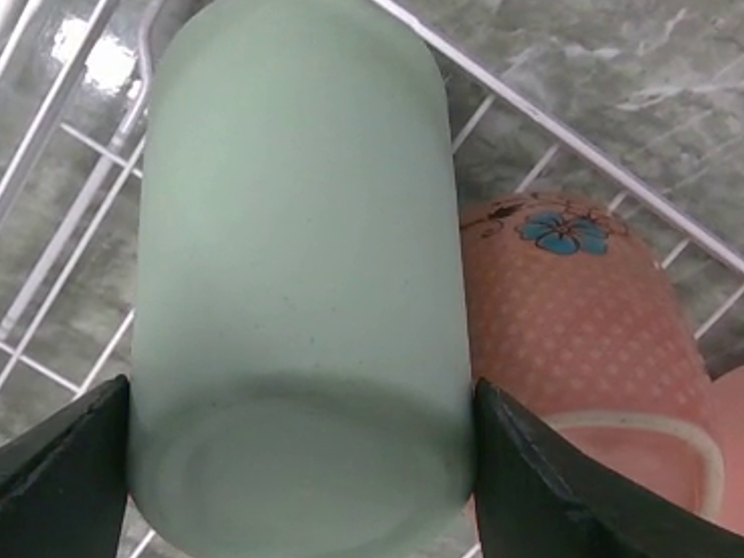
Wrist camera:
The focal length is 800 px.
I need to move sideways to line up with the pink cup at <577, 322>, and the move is 62 millimetres to the right.
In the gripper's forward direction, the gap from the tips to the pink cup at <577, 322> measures 31 millimetres.
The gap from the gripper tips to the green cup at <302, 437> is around 23 millimetres.
